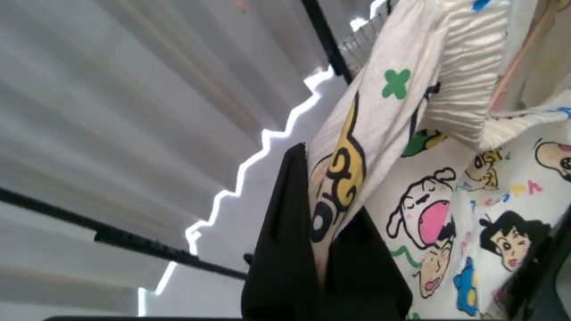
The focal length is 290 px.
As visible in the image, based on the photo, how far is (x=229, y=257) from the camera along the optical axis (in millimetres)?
1251

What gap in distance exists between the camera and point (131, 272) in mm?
1315

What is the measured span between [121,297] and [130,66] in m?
1.028

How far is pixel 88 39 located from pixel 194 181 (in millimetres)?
684

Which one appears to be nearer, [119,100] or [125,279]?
[119,100]

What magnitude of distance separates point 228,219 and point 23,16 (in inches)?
37.84

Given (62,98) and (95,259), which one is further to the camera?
(95,259)

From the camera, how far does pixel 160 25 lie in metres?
0.877

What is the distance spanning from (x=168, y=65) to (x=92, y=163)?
1.360ft

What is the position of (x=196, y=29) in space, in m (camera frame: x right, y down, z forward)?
(-0.281, -0.439, 0.948)

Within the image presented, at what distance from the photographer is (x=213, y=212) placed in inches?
54.40

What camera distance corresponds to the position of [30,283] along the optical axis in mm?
1036

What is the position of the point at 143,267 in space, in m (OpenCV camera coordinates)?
(-0.646, 0.484, 1.343)

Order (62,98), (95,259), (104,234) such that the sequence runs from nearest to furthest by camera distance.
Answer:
(104,234), (62,98), (95,259)

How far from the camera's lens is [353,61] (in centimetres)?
94.2

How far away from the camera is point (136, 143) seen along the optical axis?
1.036 meters

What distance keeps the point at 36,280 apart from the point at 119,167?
510mm

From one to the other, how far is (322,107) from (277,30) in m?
0.415

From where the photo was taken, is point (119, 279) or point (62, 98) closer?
point (62, 98)

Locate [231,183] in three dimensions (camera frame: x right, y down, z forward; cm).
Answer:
(-24.7, 9.6, 141.3)

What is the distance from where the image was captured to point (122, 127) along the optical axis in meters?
0.973

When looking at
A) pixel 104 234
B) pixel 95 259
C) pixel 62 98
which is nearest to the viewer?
pixel 104 234

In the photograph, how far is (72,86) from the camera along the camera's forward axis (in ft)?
2.657
